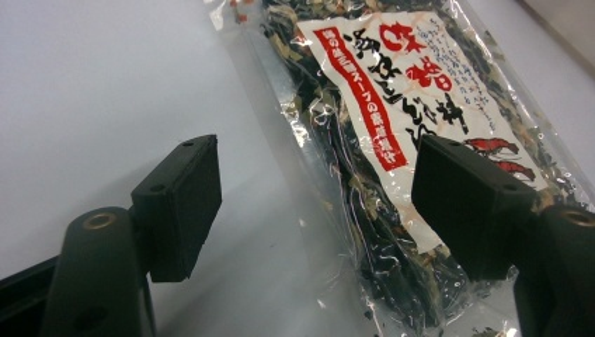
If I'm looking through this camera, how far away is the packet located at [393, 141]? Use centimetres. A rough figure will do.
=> 13
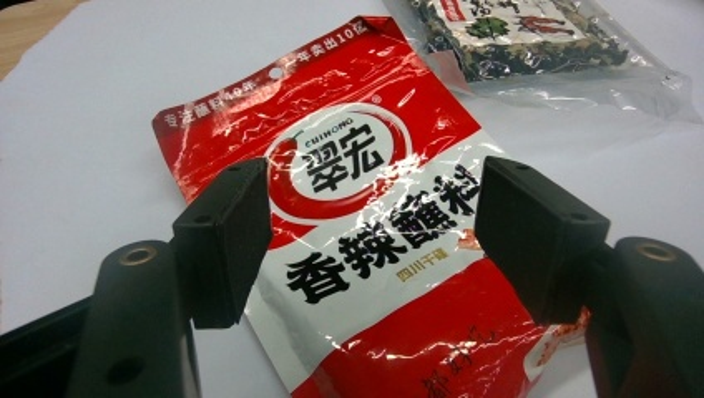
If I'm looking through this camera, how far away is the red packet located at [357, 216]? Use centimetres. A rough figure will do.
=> 18
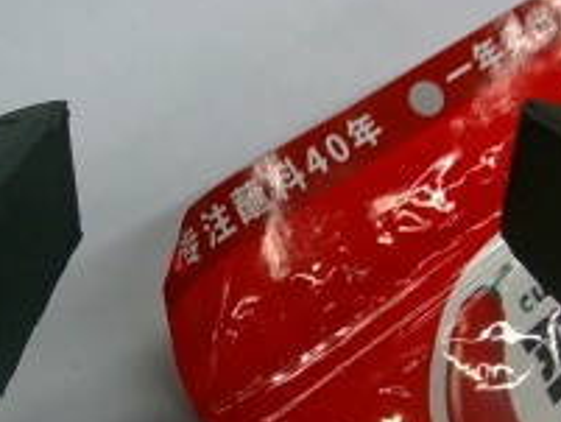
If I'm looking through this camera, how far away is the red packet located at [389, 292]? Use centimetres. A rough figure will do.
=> 13
